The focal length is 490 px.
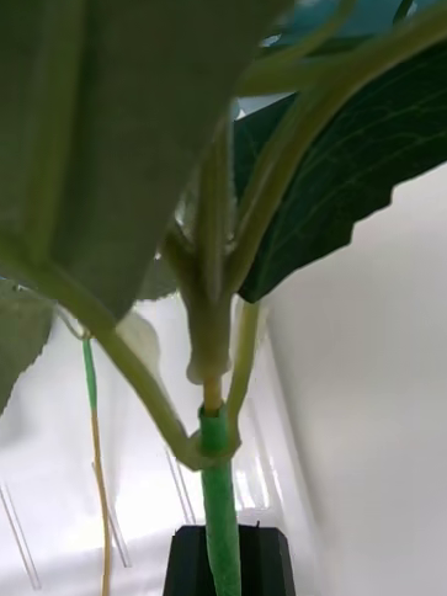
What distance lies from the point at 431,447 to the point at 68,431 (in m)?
0.231

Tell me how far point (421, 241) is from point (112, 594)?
29.8 centimetres

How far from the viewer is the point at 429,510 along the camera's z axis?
31.5cm

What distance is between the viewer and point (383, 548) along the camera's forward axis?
0.319 m

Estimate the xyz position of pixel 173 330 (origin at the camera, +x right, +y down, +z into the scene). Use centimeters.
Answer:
(-3.0, 1.9, 29.0)

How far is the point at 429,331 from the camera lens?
0.299 m

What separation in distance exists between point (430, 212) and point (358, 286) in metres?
0.062

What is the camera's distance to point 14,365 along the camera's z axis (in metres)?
0.264

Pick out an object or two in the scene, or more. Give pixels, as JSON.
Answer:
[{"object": "blue flowers", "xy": [345, 90]}]

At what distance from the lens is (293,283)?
29.5cm

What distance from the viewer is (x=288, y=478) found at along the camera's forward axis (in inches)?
10.61

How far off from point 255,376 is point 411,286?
115 mm

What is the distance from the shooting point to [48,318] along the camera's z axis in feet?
0.934

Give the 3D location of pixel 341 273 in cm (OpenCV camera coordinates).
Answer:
(7.2, -1.5, 29.4)

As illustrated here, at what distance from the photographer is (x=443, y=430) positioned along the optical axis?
0.308 metres
